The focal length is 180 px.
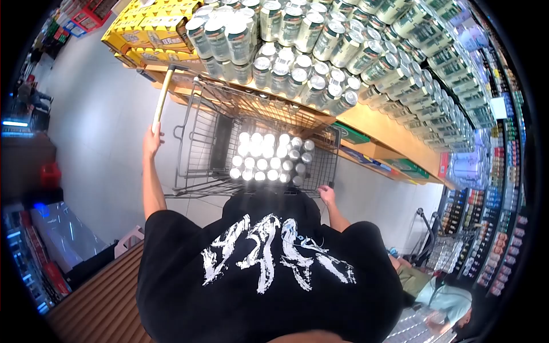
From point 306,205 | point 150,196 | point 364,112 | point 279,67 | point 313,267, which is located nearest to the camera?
point 313,267

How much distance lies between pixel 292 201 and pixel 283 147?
14.05 inches

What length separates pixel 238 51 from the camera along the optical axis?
0.419m

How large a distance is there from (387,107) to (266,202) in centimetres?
66.8

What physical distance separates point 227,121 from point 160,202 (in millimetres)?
556

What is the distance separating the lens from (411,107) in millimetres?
524

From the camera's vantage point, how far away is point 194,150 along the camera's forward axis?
1.274 meters

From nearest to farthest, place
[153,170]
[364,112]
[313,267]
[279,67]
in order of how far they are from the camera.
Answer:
[313,267] < [153,170] < [279,67] < [364,112]

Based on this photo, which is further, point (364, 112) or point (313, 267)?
point (364, 112)

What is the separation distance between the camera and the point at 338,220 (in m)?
0.548

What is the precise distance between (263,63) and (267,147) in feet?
1.447

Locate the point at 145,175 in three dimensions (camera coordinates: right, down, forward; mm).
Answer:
(-358, 15, 420)

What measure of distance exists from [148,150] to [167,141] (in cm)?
127.0

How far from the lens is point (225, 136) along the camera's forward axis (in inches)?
32.49

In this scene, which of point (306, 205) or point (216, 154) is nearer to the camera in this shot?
point (306, 205)

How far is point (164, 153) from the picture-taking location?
1557 mm

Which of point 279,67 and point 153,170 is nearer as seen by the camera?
point 153,170

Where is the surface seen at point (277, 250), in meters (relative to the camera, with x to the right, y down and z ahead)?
(0.018, 0.160, 0.324)

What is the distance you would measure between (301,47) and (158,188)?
2.085 feet

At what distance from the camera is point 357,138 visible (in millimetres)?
958

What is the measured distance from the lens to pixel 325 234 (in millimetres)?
463

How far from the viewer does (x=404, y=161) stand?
2.843ft

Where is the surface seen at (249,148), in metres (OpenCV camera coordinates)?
(-0.100, -0.111, 0.884)
